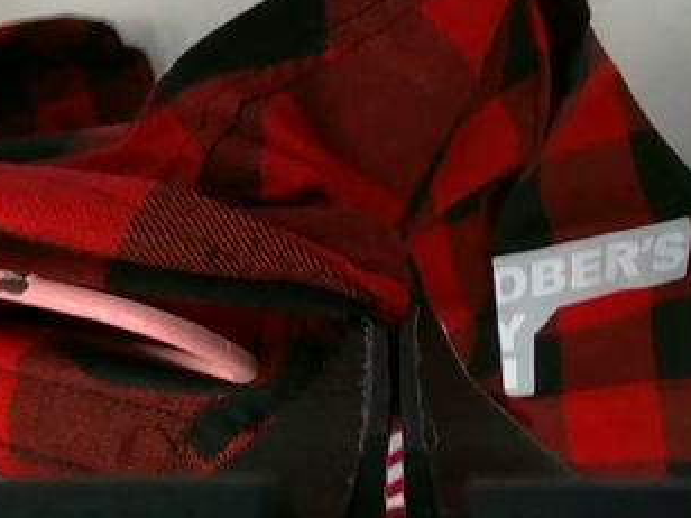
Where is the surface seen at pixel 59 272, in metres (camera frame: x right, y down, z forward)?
(-0.047, 0.002, 0.149)

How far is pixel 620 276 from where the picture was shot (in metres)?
0.345

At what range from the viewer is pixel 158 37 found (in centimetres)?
45.1

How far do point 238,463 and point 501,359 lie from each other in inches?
10.83

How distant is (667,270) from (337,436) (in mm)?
285

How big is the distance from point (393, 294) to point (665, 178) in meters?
0.237

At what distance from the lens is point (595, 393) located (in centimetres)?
35.4

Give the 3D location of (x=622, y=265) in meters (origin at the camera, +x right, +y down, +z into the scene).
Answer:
(0.111, 0.003, 0.344)

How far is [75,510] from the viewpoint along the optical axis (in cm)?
3.5

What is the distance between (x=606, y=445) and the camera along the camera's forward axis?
353 mm

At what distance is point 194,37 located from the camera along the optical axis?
0.444 meters

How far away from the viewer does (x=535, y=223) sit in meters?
0.339

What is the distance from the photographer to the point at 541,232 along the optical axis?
33.9 cm

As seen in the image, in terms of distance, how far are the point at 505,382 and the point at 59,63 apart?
25.8 centimetres

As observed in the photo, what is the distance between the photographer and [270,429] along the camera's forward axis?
0.311 ft

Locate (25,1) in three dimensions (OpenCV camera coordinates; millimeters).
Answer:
(-172, -140, 478)
